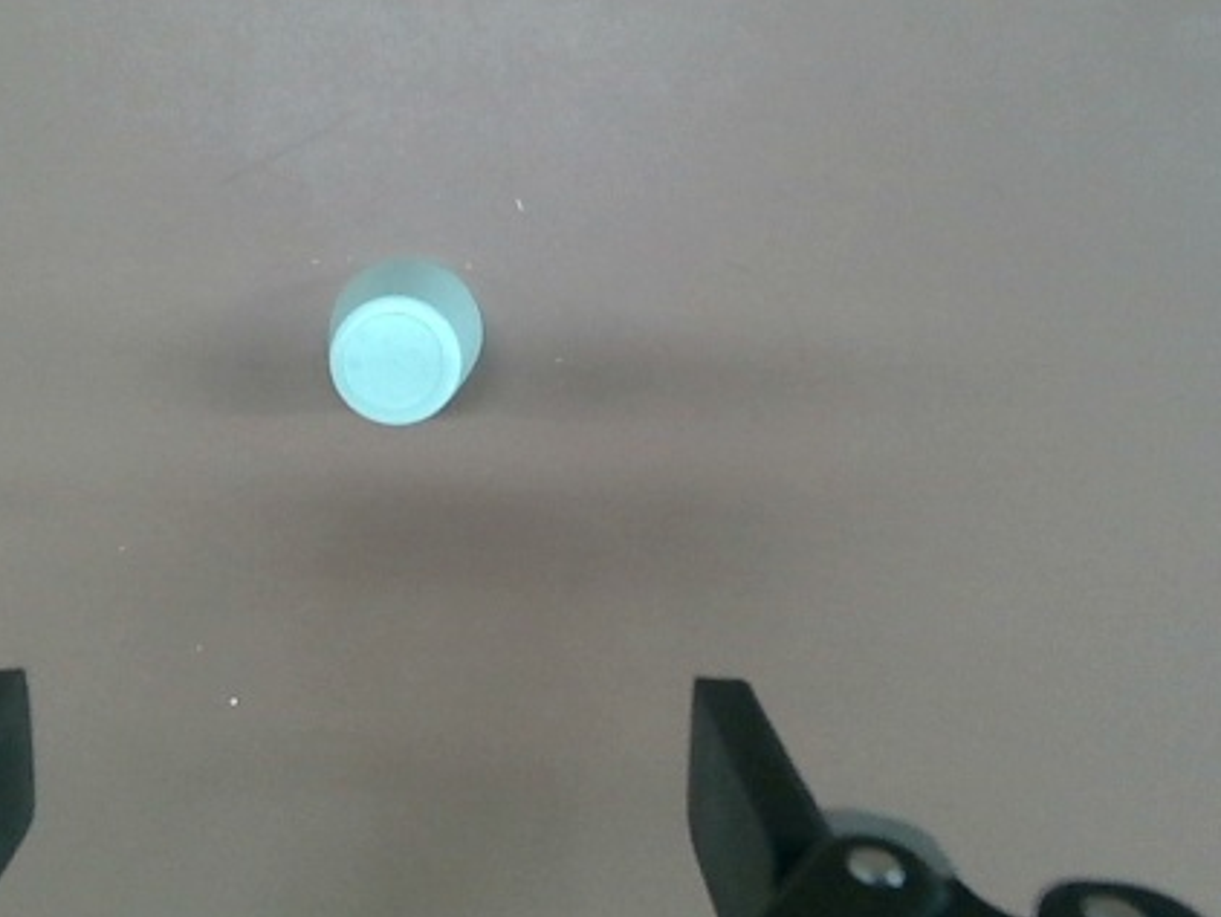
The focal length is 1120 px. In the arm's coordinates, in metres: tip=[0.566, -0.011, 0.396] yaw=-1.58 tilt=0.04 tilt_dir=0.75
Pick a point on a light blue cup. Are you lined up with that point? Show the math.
Light blue cup: at (403, 319)
Going straight down, the gripper lands at: (433, 370)
Error right in the picture: about -0.012 m
Error up in the picture: about 0.023 m
Picture right, in the arm's axes = (cos(yaw), sin(yaw)) = (cos(-1.58), sin(-1.58)) = (-0.009, -1.000)
Picture up, in the arm's axes = (-sin(yaw), cos(yaw)) = (1.000, -0.009)
Move = error right * picture right + error up * picture up = -0.012 * (-0.009, -1.000) + 0.023 * (1.000, -0.009) = (0.023, 0.012) m
Target = tip + move = (0.566, -0.011) + (0.023, 0.012) = (0.589, 0.001) m
Length of the move = sqrt(0.023^2 + 0.012^2) = 0.026 m
Lined up (within 0.02 m)? 0.026 >= 0.02, so no
